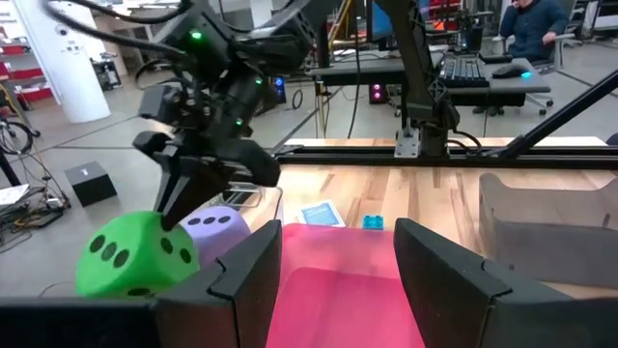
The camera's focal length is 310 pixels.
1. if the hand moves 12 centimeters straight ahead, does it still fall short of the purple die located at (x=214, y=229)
yes
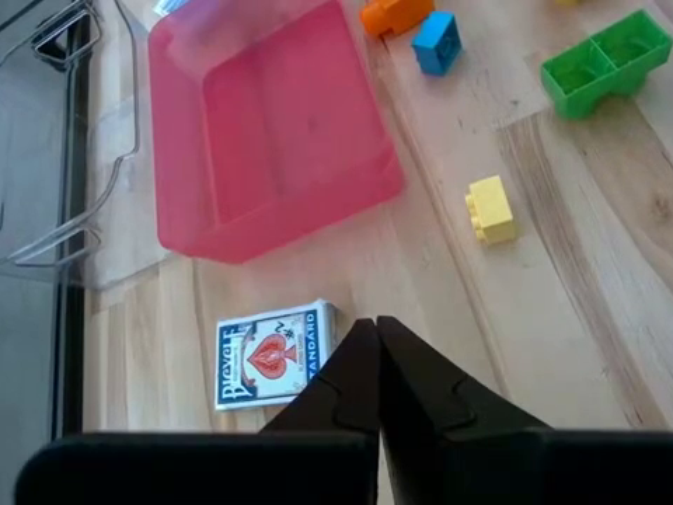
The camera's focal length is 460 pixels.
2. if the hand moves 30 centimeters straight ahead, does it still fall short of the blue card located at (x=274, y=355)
no
